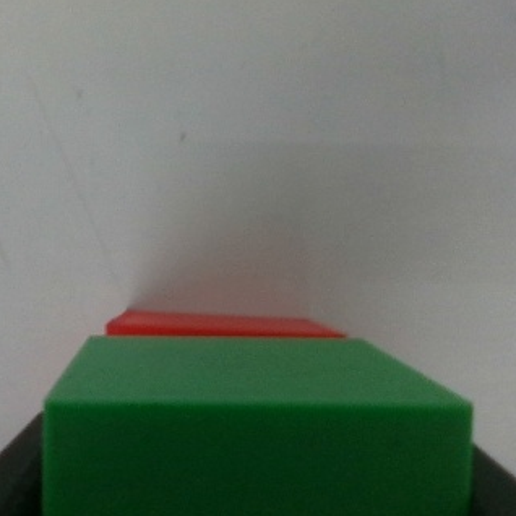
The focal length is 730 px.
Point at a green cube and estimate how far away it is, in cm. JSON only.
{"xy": [257, 461], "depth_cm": 9.2}
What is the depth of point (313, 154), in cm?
19.7
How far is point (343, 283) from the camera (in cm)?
19.9
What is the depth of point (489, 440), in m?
0.20
